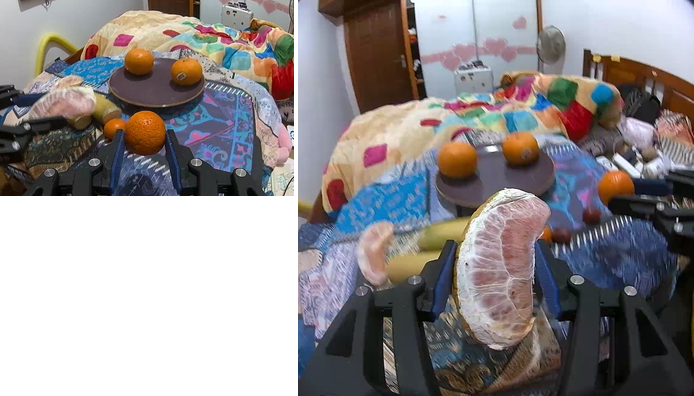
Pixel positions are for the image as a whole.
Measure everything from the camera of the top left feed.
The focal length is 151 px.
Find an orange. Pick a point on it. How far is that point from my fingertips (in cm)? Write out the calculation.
Where the fingertips would meet: at (144, 139), depth ≈ 12.9 cm
Orange: at (146, 133), depth ≈ 10.8 cm
Ahead = object depth - fingertip depth = 10.8 - 12.9 = -2.1 cm
Right of the fingertips ≈ 0.1 cm
Down from the fingertips ≈ -1.1 cm
Straight-line distance = sqrt(ahead^2 + right^2 + down^2) = sqrt((-2.1)^2 + 0.1^2 + (-1.1)^2) = 2.4 cm
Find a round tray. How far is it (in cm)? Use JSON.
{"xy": [155, 92], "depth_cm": 28.9}
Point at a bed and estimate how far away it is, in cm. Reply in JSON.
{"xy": [221, 131], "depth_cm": 20.4}
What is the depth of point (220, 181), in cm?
6.2
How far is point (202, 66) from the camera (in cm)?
45.1
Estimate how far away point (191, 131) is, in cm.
21.5
